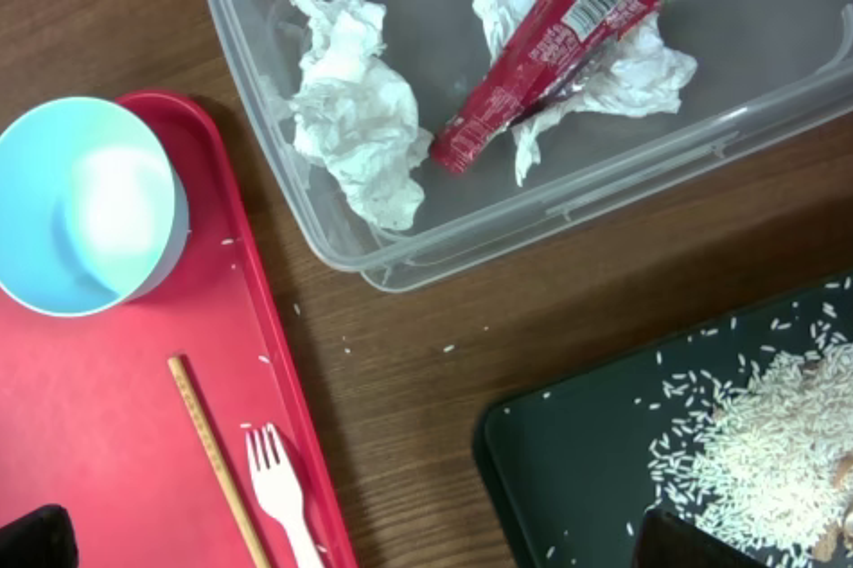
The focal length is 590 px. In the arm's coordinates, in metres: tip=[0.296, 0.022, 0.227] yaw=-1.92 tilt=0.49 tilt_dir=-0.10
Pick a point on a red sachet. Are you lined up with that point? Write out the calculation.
Red sachet: at (539, 65)
Spot straight below the gripper: (409, 404)
Error right in the picture ~ 0.065 m
Error up in the picture ~ 0.174 m
Picture right, in the arm's axes = (cos(yaw), sin(yaw)) = (cos(-1.92), sin(-1.92)) = (-0.342, -0.940)
Picture up, in the arm's axes = (-sin(yaw), cos(yaw)) = (0.940, -0.342)
Move = error right * picture right + error up * picture up = 0.065 * (-0.342, -0.940) + 0.174 * (0.940, -0.342) = (0.141, -0.121) m
Target = tip + move = (0.296, 0.022) + (0.141, -0.121) = (0.437, -0.099) m
Distance to move = sqrt(0.141**2 + (-0.121)**2) = 0.186 m
Lined up (within 0.02 m)? 0.186 >= 0.02, so no
